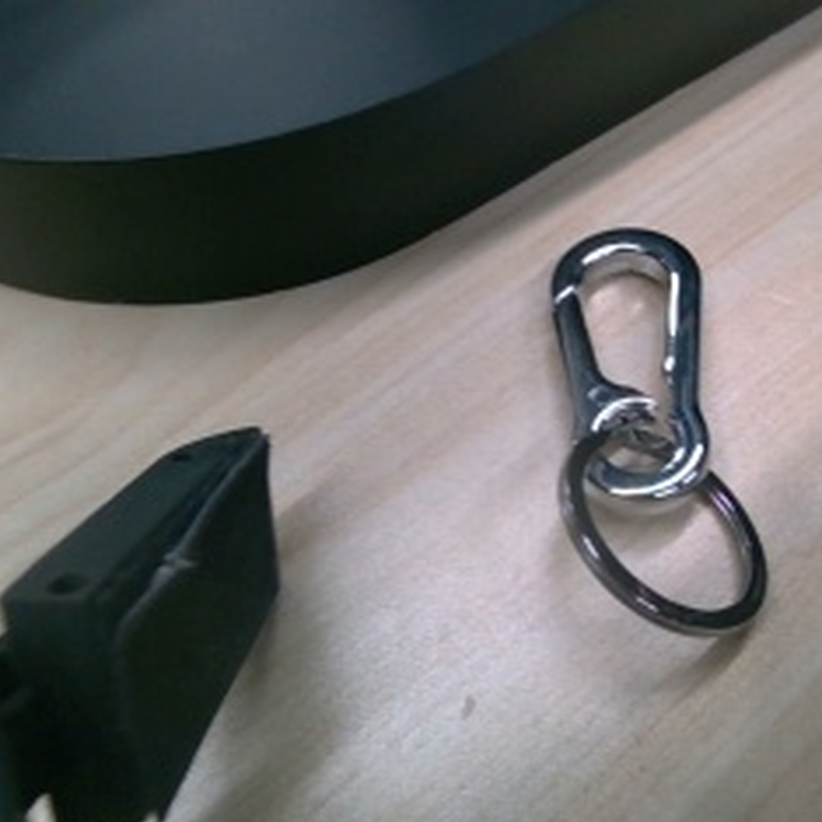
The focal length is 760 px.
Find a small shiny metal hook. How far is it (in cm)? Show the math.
Position in the image: (624, 253)
Edge pixels: (567, 368), (697, 360)
Span in the image = √((697 − 567)² + (368 − 360)²) = 130 px
Actual span ≈ 2.0 cm
Distance from the camera = focal length × actual span ÷ span in the image = 760 × 2.0 ÷ 130 = 11.7 cm
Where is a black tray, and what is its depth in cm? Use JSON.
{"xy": [40, 138], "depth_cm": 13.9}
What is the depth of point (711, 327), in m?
0.12
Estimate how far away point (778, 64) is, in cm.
15.1
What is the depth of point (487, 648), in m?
0.10
